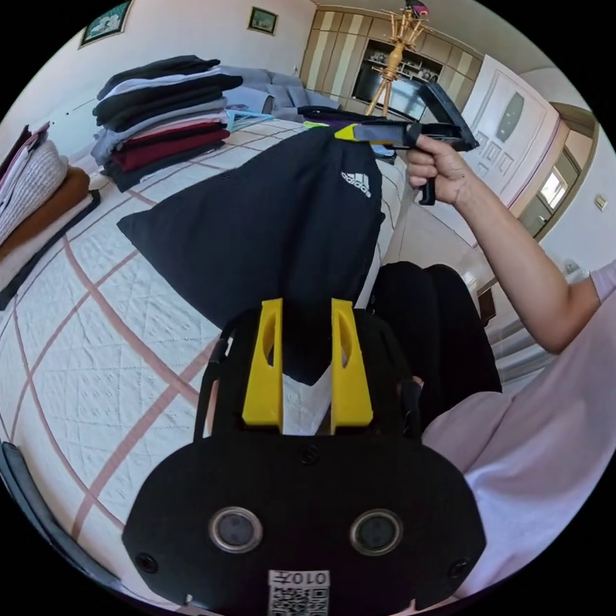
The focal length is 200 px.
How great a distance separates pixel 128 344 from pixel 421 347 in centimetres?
52.2

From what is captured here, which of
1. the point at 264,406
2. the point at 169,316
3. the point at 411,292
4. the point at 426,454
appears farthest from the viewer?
the point at 411,292

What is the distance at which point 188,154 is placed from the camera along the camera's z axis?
1.610 ft

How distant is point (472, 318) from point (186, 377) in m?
0.635

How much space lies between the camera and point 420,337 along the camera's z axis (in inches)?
15.13

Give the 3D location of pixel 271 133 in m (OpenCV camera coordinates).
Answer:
(-0.188, -0.943, 0.804)

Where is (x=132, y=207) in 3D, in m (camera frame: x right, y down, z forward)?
(-0.458, -0.263, 0.349)

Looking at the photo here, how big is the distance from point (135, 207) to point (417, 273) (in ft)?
2.492

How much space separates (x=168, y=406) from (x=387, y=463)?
25.6cm

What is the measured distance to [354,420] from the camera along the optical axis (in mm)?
63

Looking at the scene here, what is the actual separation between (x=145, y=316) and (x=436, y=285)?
64.7cm

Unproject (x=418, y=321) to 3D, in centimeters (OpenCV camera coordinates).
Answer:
(24.5, 3.0, 40.3)

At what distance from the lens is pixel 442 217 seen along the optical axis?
2.451 m

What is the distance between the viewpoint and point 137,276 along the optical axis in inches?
10.35

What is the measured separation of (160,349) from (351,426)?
26.7 cm

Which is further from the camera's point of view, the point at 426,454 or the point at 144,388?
the point at 144,388

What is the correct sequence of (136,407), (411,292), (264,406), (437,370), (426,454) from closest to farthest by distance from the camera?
(426,454)
(264,406)
(136,407)
(437,370)
(411,292)

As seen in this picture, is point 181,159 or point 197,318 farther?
point 181,159

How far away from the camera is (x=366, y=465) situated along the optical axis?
0.146 feet

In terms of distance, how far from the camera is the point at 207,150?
1.800 feet

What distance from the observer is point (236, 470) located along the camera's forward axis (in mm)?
42

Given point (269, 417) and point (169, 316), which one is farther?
point (169, 316)

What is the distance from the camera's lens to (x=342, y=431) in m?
0.062
